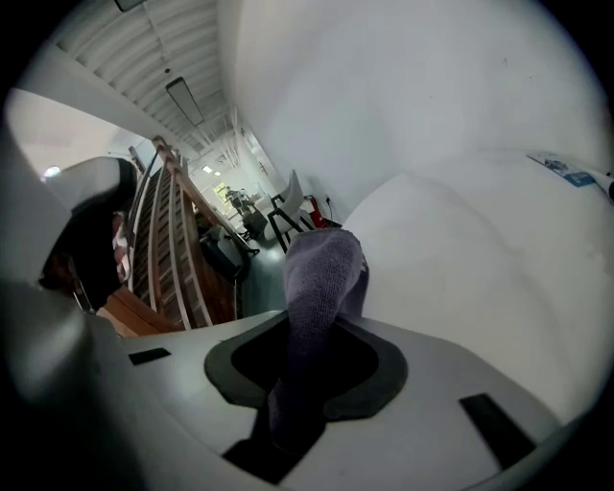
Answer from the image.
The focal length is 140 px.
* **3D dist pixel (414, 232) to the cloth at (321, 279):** 142mm
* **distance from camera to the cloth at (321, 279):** 94mm
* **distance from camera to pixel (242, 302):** 1423mm
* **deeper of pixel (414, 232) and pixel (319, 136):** Pixel (319, 136)
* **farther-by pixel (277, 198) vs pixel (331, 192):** 331mm
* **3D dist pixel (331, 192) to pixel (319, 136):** 473mm
